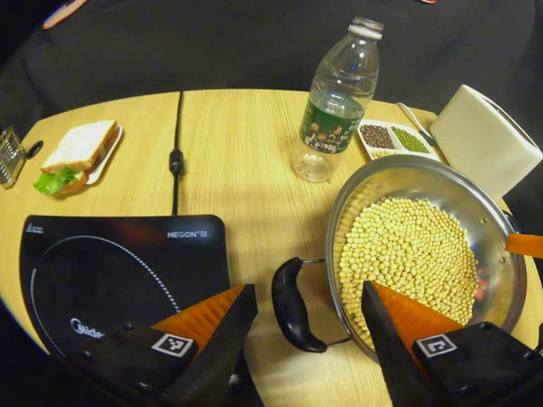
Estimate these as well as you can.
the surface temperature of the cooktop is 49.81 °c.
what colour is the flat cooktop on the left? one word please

black

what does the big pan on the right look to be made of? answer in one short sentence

it looks like it's made of shiny metal, probably stainless steel.

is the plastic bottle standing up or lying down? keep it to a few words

standing upright

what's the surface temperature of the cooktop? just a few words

49.81 °c

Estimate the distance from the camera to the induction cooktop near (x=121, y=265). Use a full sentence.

Seen from the camera, the induction cooktop near (x=121, y=265) lies at a depth of 15.4cm.

